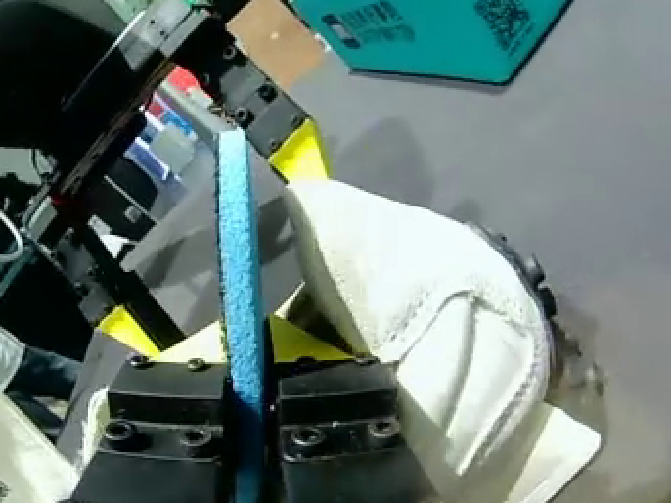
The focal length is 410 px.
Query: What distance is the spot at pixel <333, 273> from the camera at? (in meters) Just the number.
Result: 0.102
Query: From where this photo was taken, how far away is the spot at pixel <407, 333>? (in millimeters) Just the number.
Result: 98
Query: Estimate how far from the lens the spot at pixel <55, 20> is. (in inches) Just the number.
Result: 3.9
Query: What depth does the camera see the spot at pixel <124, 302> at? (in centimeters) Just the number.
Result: 15.6
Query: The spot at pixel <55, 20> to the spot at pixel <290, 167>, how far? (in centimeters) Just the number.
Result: 9.7
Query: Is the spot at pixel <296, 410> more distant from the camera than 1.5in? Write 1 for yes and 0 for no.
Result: 1
